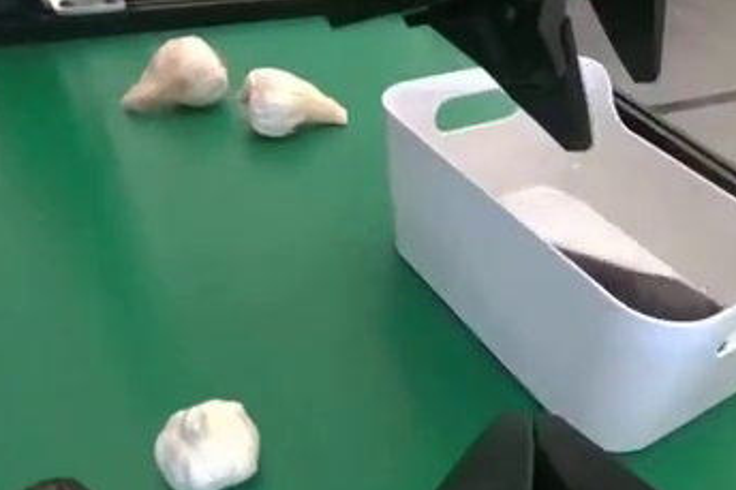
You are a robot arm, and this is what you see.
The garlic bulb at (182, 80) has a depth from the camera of 44 cm.
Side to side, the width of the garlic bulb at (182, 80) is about 5 cm.
